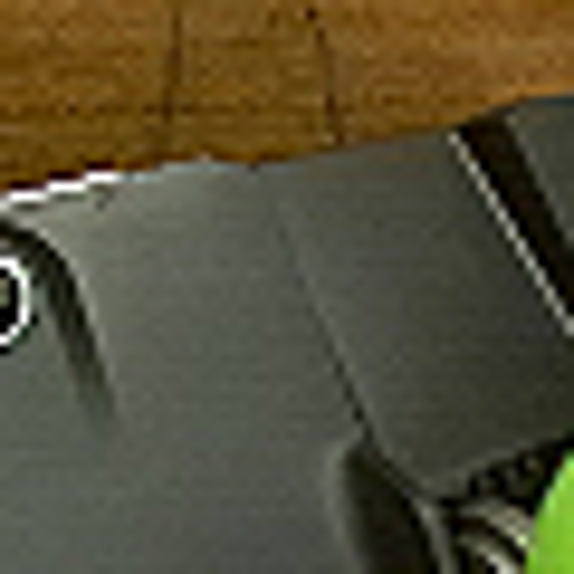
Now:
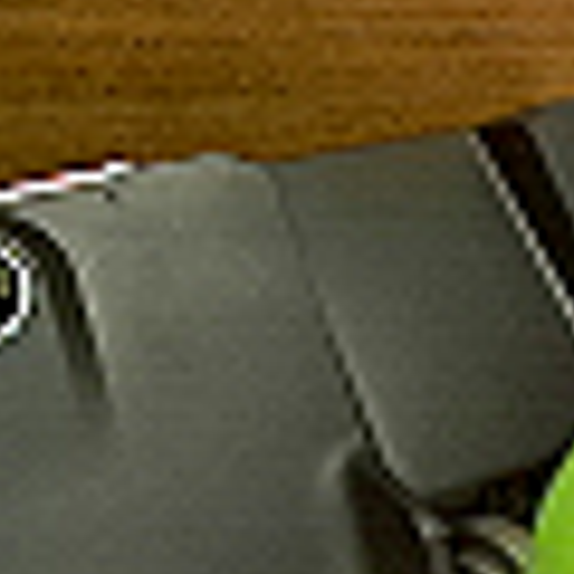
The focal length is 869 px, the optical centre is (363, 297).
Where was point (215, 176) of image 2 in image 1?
[203, 180]
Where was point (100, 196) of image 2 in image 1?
[91, 203]
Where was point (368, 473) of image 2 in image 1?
[369, 464]
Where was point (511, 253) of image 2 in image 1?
[496, 249]
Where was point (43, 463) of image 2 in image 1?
[51, 465]
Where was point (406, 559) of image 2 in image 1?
[407, 548]
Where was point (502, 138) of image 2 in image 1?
[482, 137]
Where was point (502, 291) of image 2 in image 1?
[488, 286]
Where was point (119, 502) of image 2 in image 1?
[127, 500]
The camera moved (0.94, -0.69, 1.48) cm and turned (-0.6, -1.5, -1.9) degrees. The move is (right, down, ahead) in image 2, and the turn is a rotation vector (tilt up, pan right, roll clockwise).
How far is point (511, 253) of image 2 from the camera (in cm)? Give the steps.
In image 1: (496, 249)
Lens distortion: small
With the camera's turn undone = (496, 249) rotated by (0.6, 1.5, 1.9) degrees = (521, 244)
Disparity in x = 521 - 511 = 10 px
Pixels from centre = 521 - 363 = 158 px
Depth = (focal length · move right - pixels from centre · move ahead) / disparity = (869 · 0.94 - 158 · 1.48) / 10 = (816.86 - 233.84) / 10 = 583.02 / 10 = 58.3 cm
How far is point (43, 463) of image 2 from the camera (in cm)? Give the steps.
In image 1: (51, 465)
Lens distortion: small
With the camera's turn undone = (51, 465) rotated by (0.6, 1.5, 1.9) degrees = (72, 444)
Disparity in x = 72 - 43 = 29 px
Pixels from centre = 72 - 363 = -291 px
Depth = (focal length · move right - pixels from centre · move ahead) / disparity = (869 · 0.94 - (-291) · 1.48) / 29 = (816.86 - (-430.68)) / 29 = 1247.54 / 29 = 43.0 cm
